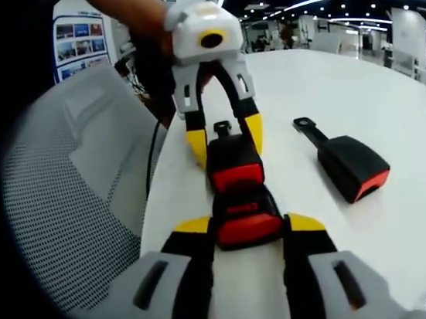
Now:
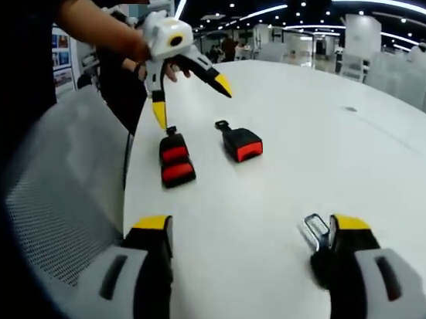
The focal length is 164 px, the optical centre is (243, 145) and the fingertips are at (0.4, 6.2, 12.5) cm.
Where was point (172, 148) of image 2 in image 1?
[231, 166]
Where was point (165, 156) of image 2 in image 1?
[218, 180]
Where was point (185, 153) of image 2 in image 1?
[260, 177]
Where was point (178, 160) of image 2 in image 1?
[247, 195]
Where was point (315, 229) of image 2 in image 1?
out of view
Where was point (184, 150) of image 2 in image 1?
[256, 170]
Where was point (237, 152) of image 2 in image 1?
[360, 188]
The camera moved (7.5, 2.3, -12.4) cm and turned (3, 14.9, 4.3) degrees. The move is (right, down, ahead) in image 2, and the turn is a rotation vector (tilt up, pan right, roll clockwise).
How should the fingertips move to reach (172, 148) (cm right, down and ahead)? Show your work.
In image 1: (231, 166)
Lens distortion: small
With the camera's turn undone = (231, 166) rotated by (-3, -14.9, -4.3) degrees = (188, 179)
Parallax in y = 179 − 148 = 31 px
Pixels from centre = 179 − 145 = 34 px
Depth = (focal length × move down − pixels from centre × move ahead) / parallax = (164 × 2.3 − 34 × (-12.4)) / 31 = (377.2 − (-421.6)) / 31 = 798.8 / 31 = 25.8 cm
Right of the camera ≈ -12.1 cm
Down from the camera ≈ 0.5 cm
From the fingertips = (right, down, depth) − fingertips = (-12.1, 0.5, 25.8) − (0.4, 6.2, 12.5) = (-12.5, -5.7, 13.3) cm
Between the fingers? no
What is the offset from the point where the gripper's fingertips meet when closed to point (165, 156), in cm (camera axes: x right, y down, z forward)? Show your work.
In image 1: (218, 180)
Lens distortion: small
With the camera's turn undone = (218, 180) rotated by (-3, -14.9, -4.3) degrees = (174, 196)
Parallax in y = 196 − 156 = 40 px
Pixels from centre = 196 − 145 = 51 px
Depth = (focal length × move down − pixels from centre × move ahead) / parallax = (164 × 2.3 − 51 × (-12.4)) / 40 = (377.2 − (-632.4)) / 40 = 1009.6 / 40 = 25.2 cm
Right of the camera ≈ -13.2 cm
Down from the camera ≈ 1.8 cm
From the fingertips = (right, down, depth) − fingertips = (-13.2, 1.8, 25.2) − (0.4, 6.2, 12.5) = (-13.6, -4.4, 12.7) cm
Between the fingers? no
